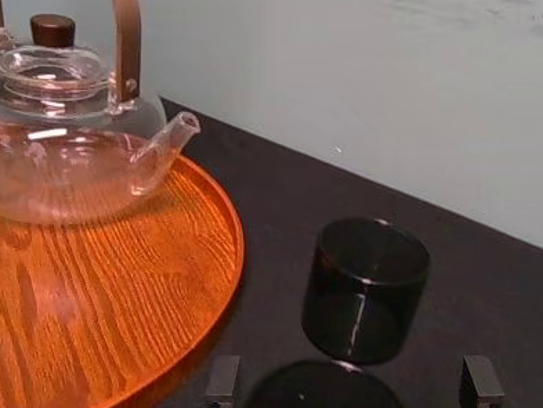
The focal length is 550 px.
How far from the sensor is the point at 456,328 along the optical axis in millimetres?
338

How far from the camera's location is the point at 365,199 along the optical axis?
474mm

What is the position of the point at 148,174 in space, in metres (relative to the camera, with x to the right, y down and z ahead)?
(-0.080, -0.019, 0.372)

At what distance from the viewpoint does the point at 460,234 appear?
44.3 centimetres

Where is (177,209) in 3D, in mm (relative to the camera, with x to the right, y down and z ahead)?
(-69, 4, 415)

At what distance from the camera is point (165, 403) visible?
26.9cm

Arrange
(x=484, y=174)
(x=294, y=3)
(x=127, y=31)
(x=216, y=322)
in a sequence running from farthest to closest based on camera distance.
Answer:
(x=294, y=3) → (x=484, y=174) → (x=127, y=31) → (x=216, y=322)

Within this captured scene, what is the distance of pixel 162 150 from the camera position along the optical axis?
362 mm

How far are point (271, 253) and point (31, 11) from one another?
0.509 meters

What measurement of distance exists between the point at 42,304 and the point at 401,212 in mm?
284

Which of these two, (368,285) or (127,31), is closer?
(368,285)

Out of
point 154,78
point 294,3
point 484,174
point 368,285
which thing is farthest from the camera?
point 154,78

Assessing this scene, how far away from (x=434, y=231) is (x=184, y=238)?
0.202m

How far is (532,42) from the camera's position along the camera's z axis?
0.405 metres

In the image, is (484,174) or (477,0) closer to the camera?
(477,0)

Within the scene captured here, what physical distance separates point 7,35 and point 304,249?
251mm

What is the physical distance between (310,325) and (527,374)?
13.4 cm

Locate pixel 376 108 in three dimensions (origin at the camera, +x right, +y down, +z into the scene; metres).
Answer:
(0.097, -0.088, 0.496)

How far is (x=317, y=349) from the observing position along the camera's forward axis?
12.31 inches

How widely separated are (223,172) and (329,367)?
287 millimetres

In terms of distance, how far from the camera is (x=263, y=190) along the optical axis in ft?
1.530

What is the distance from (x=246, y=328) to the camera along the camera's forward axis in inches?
12.59

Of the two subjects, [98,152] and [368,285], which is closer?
[368,285]
